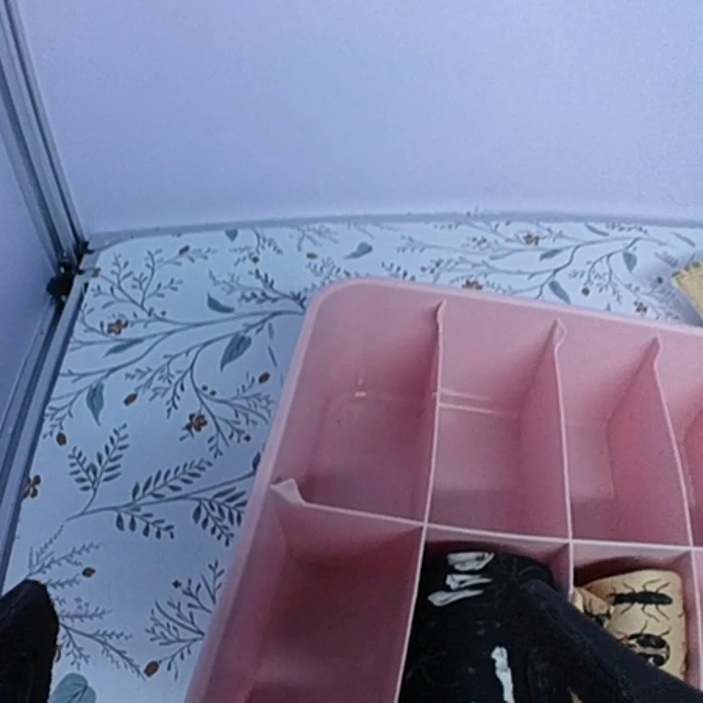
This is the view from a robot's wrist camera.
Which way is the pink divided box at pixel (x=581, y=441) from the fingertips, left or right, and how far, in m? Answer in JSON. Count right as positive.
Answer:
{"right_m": 0.179}
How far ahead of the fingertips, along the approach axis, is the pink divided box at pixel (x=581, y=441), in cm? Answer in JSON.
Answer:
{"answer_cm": 16.7}
